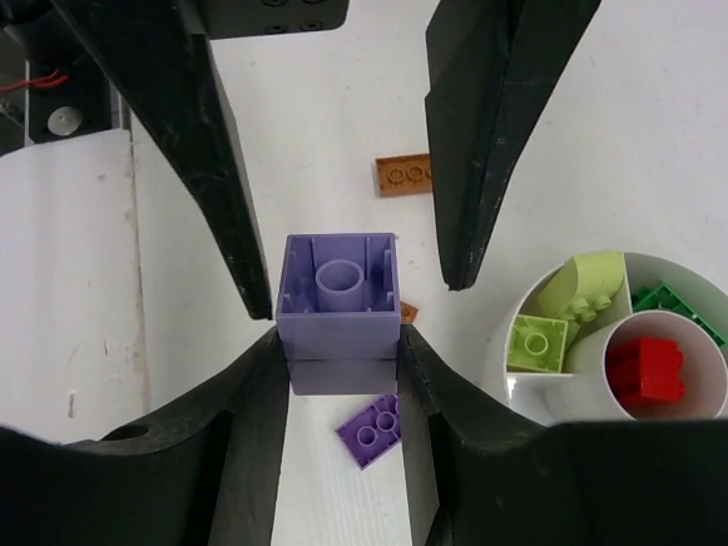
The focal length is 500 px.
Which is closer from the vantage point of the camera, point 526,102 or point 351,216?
point 526,102

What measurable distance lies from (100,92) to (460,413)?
49.0cm

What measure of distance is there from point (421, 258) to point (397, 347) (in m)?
0.263

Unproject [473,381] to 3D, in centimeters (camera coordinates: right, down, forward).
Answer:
(7.9, 7.9, 36.1)

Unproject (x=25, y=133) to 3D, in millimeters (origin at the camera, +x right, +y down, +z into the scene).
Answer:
(-308, -127, 445)

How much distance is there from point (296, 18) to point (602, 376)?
0.709 ft

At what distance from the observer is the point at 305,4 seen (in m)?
0.127

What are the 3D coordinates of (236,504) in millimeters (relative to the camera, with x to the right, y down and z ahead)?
(-21, 39, 82)

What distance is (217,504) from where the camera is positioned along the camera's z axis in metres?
0.072

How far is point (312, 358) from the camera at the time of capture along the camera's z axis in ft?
0.456

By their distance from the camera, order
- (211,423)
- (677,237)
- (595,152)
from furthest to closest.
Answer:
1. (595,152)
2. (677,237)
3. (211,423)

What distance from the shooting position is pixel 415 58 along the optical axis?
456 millimetres

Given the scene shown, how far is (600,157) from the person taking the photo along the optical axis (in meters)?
0.417

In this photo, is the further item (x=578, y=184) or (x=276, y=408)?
(x=578, y=184)

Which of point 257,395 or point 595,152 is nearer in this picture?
point 257,395

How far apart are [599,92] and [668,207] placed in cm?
12.1

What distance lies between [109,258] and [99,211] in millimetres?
46

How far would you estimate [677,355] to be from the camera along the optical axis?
0.260 metres

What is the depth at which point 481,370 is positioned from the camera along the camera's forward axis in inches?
14.29

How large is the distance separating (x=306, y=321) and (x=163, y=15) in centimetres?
7.4

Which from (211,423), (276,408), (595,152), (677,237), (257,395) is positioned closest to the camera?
(211,423)

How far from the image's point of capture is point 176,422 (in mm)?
79

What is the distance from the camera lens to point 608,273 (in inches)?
11.11
